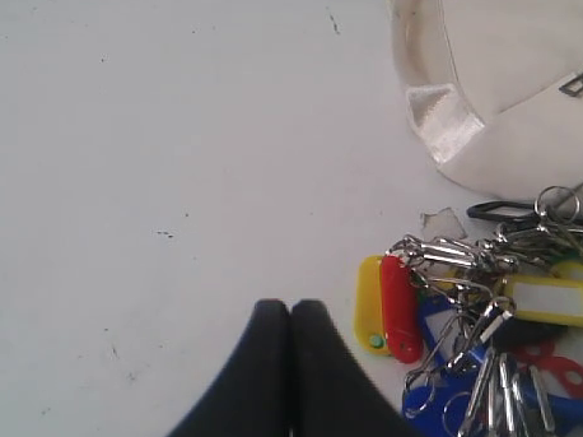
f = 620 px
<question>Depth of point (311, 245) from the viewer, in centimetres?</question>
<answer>32.0</answer>
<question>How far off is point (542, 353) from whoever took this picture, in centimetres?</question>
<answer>26.6</answer>
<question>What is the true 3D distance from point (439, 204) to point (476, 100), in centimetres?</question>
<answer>5.7</answer>
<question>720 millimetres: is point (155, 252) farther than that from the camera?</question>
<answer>no</answer>
